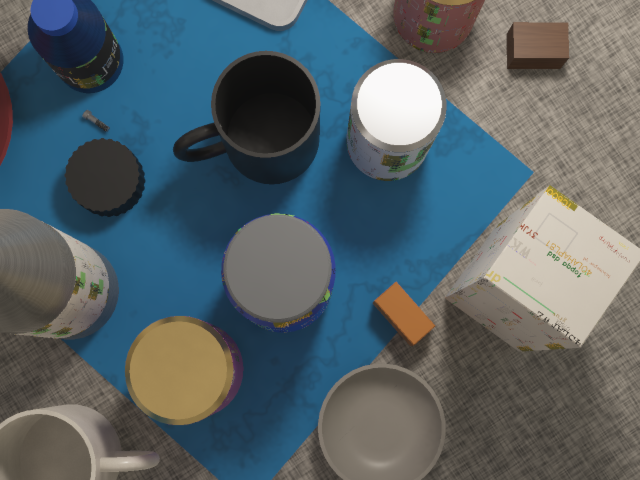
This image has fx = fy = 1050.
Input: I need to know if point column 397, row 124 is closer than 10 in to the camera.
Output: no
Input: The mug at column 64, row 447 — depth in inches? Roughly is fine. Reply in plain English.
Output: Approximately 32 in.
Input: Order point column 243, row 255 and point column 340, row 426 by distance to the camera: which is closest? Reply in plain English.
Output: Point column 243, row 255, it seems.
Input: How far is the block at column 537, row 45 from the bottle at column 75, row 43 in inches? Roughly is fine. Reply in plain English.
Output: Approximately 14 in.
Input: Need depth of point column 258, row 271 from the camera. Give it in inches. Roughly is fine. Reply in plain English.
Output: Its depth is about 28 in.
